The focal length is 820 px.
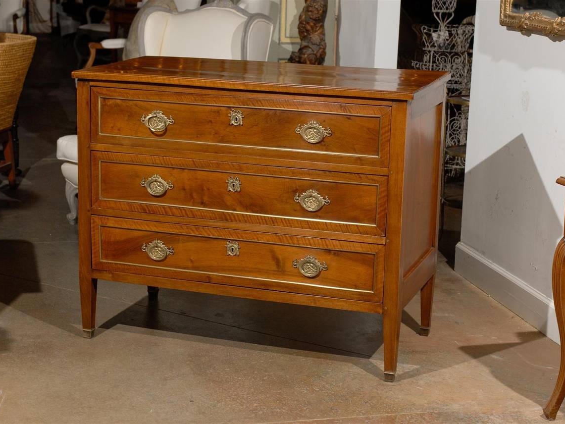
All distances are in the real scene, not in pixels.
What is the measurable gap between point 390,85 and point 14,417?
1.78 meters

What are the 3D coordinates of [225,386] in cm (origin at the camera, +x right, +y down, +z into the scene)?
(-21, 66, 309)

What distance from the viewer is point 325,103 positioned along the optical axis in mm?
2916

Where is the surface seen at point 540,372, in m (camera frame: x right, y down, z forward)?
(1.03, 0.64, 3.28)

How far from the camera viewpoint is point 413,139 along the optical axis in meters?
2.99

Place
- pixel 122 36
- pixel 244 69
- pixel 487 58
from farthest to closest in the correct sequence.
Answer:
pixel 122 36 → pixel 487 58 → pixel 244 69

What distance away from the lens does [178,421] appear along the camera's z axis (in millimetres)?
2834

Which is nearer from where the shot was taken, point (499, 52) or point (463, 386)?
point (463, 386)

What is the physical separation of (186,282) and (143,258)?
20 cm

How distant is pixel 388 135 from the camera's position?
287 cm

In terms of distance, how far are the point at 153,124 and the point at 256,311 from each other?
1.16 m

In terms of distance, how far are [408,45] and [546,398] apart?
4.69 m

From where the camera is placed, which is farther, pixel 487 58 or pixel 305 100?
pixel 487 58

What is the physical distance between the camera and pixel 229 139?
3.04 meters

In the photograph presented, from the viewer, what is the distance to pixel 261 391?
10.0 ft

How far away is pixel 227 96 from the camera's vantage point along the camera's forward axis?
9.90 feet

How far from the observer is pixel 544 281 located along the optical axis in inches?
146

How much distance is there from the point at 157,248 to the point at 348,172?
2.74 ft

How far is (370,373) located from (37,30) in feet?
47.3

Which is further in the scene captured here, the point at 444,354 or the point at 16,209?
the point at 16,209

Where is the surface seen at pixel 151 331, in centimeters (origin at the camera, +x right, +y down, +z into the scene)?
(-57, 52, 359)

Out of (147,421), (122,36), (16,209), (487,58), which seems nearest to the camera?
(147,421)

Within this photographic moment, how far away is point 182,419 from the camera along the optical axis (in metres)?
2.85
